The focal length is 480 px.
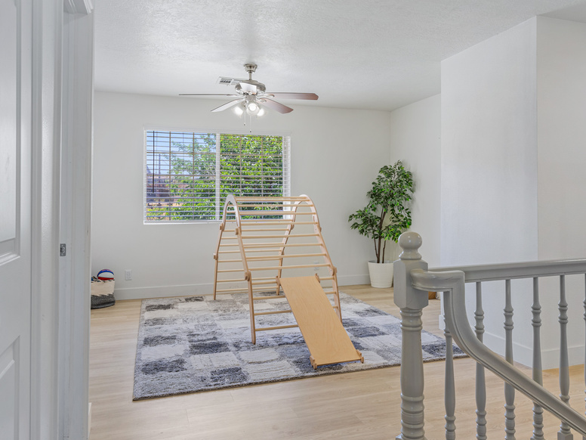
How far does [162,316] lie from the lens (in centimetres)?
501

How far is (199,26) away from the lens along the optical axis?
3614 mm

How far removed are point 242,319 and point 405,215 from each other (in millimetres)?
2714

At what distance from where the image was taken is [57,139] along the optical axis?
170cm

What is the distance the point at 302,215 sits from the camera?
266 inches

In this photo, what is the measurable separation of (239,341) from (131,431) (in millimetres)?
1616

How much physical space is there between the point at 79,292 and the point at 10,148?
4.39ft

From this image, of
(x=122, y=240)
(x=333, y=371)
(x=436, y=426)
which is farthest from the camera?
(x=122, y=240)

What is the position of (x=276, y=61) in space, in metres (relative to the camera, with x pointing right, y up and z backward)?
(-0.16, 1.49, -4.45)

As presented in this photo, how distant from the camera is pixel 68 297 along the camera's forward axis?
221 cm

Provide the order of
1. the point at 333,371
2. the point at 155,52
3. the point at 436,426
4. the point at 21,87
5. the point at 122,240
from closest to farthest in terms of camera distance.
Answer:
the point at 21,87
the point at 436,426
the point at 333,371
the point at 155,52
the point at 122,240

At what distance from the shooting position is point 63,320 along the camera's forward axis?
222cm

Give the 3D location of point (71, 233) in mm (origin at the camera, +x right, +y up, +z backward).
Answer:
(-985, -61, -2183)

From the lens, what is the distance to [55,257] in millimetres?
1597

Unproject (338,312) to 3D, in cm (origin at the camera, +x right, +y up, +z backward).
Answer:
(41, -83, -426)

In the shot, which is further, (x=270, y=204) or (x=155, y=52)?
(x=270, y=204)

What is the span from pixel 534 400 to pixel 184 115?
5.42 metres

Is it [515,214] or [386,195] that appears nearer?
[515,214]

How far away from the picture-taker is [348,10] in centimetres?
327

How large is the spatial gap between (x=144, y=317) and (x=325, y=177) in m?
3.03

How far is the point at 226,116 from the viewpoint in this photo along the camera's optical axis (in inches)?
245

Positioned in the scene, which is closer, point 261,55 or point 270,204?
point 261,55

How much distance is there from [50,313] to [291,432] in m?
1.43
